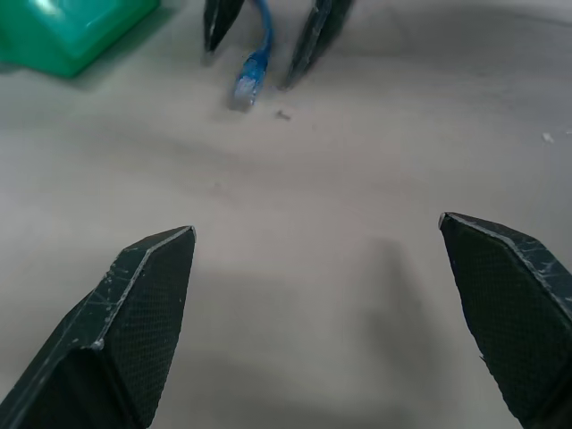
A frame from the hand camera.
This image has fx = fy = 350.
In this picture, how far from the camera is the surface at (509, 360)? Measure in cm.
6.9

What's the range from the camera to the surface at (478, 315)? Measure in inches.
3.2

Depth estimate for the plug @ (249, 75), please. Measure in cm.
16.4

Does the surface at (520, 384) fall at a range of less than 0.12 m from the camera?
Yes

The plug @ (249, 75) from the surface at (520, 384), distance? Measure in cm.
15.2

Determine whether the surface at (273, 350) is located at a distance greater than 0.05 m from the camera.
Yes

